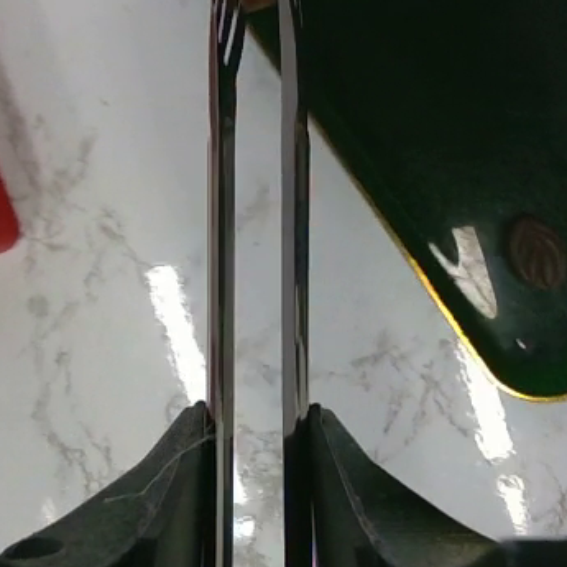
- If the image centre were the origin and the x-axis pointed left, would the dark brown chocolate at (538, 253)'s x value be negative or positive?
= negative
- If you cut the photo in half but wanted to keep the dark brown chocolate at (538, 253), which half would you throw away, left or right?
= left
